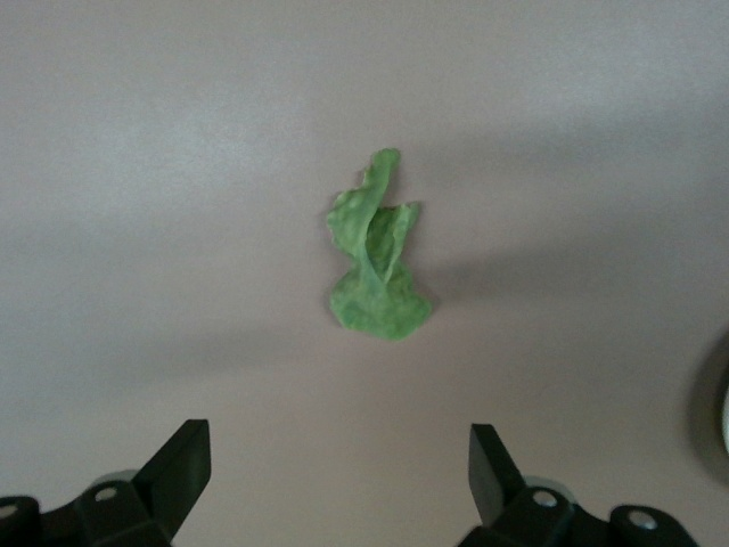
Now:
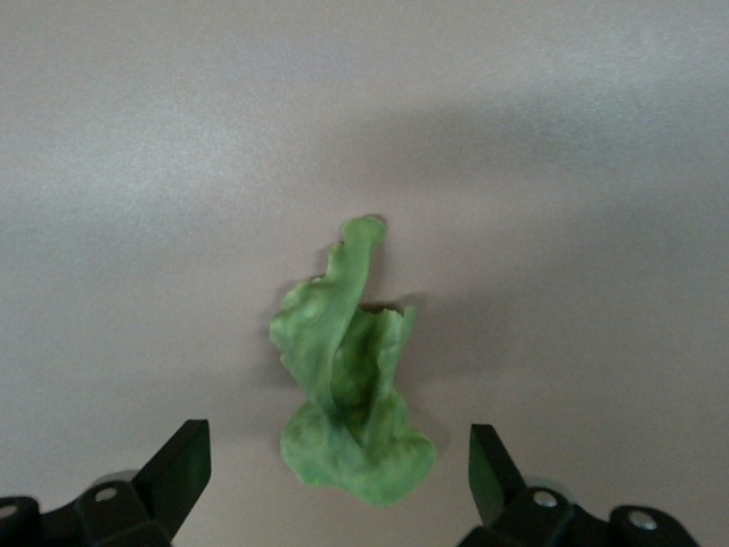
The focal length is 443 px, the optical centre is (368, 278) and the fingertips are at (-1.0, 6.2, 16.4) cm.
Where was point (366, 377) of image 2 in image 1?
[386, 245]
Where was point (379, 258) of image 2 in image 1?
[395, 176]
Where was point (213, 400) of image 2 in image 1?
[287, 269]
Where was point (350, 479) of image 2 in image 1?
[375, 309]
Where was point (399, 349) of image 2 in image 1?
[407, 228]
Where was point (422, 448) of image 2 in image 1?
[421, 300]
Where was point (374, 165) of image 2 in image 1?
[393, 118]
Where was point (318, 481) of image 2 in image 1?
[353, 325]
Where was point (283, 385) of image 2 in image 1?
[332, 260]
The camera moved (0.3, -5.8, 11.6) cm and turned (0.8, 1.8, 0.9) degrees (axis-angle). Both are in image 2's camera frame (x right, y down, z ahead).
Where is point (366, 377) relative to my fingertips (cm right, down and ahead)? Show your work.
Same point in image 1: (386, 245)
Lens distortion: small
With the camera's turn undone = (386, 245) rotated by (-0.8, -1.8, -0.9) degrees = (372, 251)
Parallax in y = 251 - 377 = -126 px
Pixels from centre = 251 - 278 = -27 px
Depth = (focal length · move down - pixels from centre · move ahead) / parallax = (443 · (-5.8) - (-27) · 11.6) / (-126) = (-2569.4 - (-313.2)) / (-126) = -2256.2 / (-126) = 17.9 cm
Right of the camera = (x - centre x) · depth / focal length = (366 - 368) · 17.9 / 443 = -0.1 cm
Down from the camera = (y - centre y) · depth / focal length = (377 - 278) · 17.9 / 443 = 4.0 cm
Offset = (right, down, depth) - fingertips = (-0.1, 4.0, 17.9) - (-1.0, 6.2, 16.4) = (0.9, -2.2, 1.5) cm
Between the fingers? no
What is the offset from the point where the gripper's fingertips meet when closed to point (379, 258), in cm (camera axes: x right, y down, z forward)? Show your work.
Same point in image 1: (395, 176)
Lens distortion: small
With the camera's turn undone = (395, 176) rotated by (-0.8, -1.8, -0.9) degrees = (379, 182)
Parallax in y = 182 - 258 = -76 px
Pixels from centre = 182 - 278 = -96 px
Depth = (focal length · move down - pixels from centre · move ahead) / parallax = (443 · (-5.8) - (-96) · 11.6) / (-76) = (-2569.4 - (-1113.6)) / (-76) = -1455.8 / (-76) = 19.2 cm
Right of the camera = (x - centre x) · depth / focal length = (379 - 368) · 19.2 / 443 = 0.5 cm
Down from the camera = (y - centre y) · depth / focal length = (258 - 278) · 19.2 / 443 = -0.9 cm
Offset = (right, down, depth) - fingertips = (0.5, -0.9, 19.2) - (-1.0, 6.2, 16.4) = (1.5, -7.1, 2.8) cm
Between the fingers? no
